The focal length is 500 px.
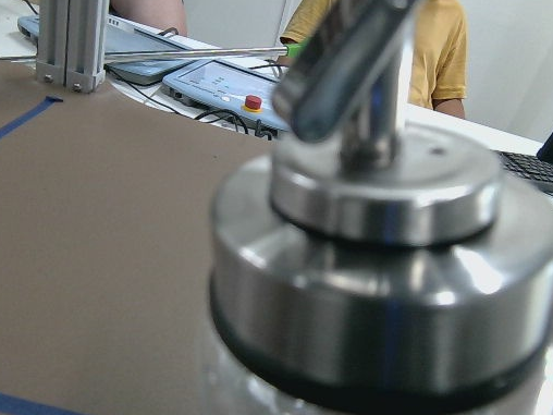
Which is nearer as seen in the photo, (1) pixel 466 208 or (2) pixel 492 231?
(1) pixel 466 208

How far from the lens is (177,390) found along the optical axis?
294mm

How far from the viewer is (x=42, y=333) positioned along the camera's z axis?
0.305 meters

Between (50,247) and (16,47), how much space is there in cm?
69.6

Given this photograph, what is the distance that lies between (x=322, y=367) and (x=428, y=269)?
0.051 meters

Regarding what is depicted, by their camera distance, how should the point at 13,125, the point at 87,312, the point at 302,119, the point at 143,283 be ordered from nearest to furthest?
the point at 302,119 → the point at 87,312 → the point at 143,283 → the point at 13,125

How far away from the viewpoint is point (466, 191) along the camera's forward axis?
0.189 meters

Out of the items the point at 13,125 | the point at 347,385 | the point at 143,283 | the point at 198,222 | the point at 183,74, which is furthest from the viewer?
the point at 183,74

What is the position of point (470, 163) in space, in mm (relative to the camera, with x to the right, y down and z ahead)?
(82, -18, 208)

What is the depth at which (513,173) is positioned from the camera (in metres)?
0.958

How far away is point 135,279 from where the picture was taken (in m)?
0.360

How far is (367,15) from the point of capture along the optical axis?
0.147m

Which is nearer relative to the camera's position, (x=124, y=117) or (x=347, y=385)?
(x=347, y=385)

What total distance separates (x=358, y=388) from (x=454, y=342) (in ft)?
0.126

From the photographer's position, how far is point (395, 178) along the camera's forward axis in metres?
0.187

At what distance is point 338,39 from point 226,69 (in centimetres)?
90.7

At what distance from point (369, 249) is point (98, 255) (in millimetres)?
250

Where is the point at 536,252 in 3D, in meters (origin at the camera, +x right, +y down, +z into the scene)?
(0.125, 0.021, 0.237)

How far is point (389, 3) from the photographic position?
0.475 ft

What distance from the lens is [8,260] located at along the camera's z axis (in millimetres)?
346

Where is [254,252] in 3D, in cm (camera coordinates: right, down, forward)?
(-0.8, 1.6, 18.6)

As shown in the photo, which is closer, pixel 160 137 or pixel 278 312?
pixel 278 312

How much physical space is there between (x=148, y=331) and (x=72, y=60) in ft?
1.192
